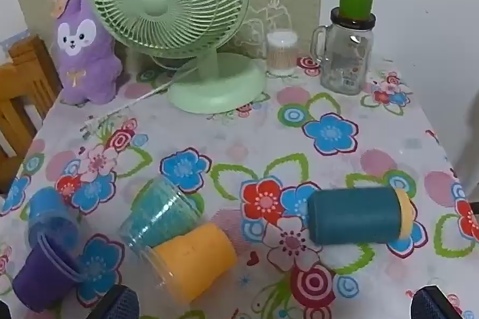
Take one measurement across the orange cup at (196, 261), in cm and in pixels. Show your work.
Real size ~ 5.6 cm
Edge pixels: (183, 235), (209, 286)
Apparent size = sqrt((209 - 183)**2 + (286 - 235)**2) = 57 px
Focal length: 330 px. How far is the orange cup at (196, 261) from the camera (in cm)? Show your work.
Distance = focal length * real size / apparent size = 330 * 5.6 / 57 = 32.4 cm
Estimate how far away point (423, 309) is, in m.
0.100
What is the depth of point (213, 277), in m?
0.314
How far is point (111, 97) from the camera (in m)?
0.542
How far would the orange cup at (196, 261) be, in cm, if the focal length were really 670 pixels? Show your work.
Distance = focal length * real size / apparent size = 670 * 5.6 / 57 = 65.8 cm
